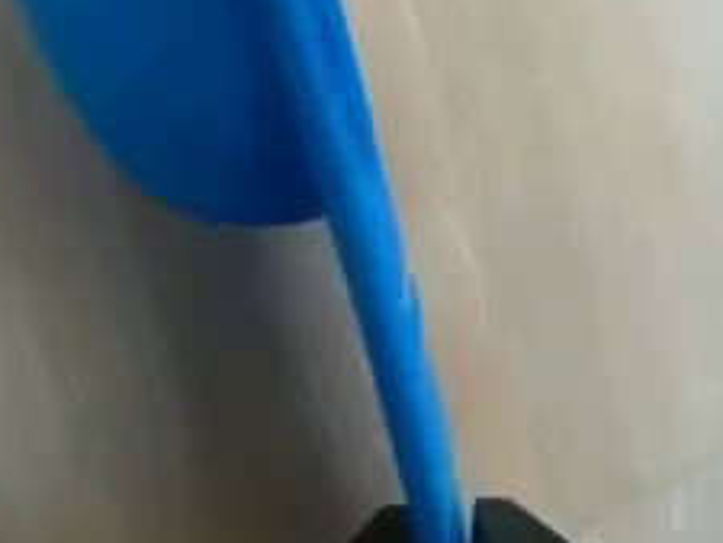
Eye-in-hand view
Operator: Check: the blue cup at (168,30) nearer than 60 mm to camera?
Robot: No.
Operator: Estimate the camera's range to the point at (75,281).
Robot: 89 mm.
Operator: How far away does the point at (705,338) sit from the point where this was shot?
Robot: 135 mm.
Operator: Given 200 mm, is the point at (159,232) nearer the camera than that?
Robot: Yes.
